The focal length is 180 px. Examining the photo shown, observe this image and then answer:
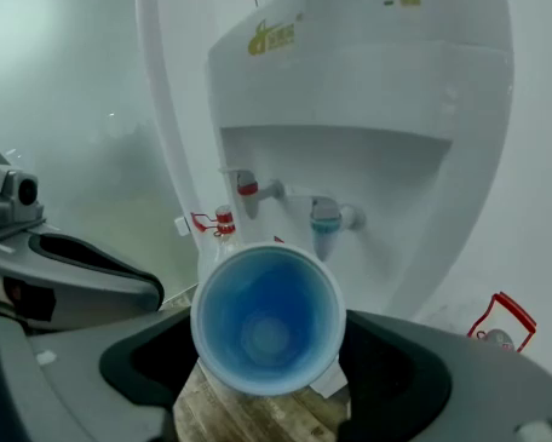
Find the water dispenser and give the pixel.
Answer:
(363,74)

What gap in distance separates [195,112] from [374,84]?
621 millimetres

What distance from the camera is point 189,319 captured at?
0.069 metres

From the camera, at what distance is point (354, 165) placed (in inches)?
5.06

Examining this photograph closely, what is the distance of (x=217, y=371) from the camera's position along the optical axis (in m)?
0.059

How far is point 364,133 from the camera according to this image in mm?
105

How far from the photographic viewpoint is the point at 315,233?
0.454 ft

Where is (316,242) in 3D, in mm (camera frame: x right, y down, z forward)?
(32, 17, 144)

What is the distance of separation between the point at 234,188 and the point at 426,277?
25.7 cm

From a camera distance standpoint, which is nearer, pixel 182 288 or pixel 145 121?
pixel 145 121

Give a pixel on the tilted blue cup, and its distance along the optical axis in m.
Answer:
[268,323], 0.099 m

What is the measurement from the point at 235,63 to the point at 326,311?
21.7 cm

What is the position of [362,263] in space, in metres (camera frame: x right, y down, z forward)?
(0.087, 0.042, 0.171)

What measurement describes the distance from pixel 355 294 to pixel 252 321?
14.6cm

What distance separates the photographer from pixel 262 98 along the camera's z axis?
0.471 feet

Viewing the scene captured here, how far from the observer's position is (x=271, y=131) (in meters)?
0.170

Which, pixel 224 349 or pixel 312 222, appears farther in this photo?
pixel 312 222

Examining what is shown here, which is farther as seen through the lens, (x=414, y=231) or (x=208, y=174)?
(x=208, y=174)

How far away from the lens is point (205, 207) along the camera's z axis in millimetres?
704
